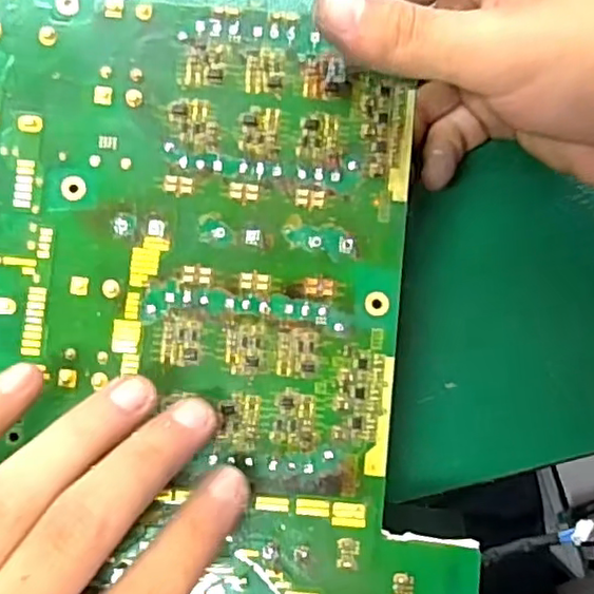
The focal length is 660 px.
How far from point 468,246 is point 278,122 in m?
0.092

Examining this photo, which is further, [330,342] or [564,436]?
[564,436]

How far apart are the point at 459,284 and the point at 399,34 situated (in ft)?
0.323

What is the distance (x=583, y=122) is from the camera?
0.647 feet

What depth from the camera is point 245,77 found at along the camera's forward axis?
0.222 metres

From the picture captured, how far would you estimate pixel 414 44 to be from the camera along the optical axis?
0.653 ft

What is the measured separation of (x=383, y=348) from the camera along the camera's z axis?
0.205m

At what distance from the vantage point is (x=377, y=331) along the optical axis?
0.206 metres

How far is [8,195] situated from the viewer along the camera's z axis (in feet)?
0.703

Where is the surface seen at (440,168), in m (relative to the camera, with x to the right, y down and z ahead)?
(0.051, -0.044, 0.236)

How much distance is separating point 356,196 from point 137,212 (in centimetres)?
7.0

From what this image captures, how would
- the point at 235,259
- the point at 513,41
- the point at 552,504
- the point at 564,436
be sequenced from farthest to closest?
the point at 552,504 > the point at 564,436 > the point at 235,259 > the point at 513,41

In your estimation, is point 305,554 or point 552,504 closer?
point 305,554

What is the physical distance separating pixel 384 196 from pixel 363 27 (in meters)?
0.049

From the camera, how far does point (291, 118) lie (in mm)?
219

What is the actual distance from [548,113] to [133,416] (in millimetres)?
148

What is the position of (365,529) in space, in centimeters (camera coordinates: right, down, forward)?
(2.1, 7.2, 19.4)

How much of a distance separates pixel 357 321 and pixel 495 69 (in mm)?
83

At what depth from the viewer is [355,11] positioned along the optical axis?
20.0cm

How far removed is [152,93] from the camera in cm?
22.1

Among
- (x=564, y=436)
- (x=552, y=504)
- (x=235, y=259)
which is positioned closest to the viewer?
(x=235, y=259)

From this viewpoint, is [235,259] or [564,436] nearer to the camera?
[235,259]

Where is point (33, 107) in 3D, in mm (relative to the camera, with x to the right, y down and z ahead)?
(-84, -60, 220)
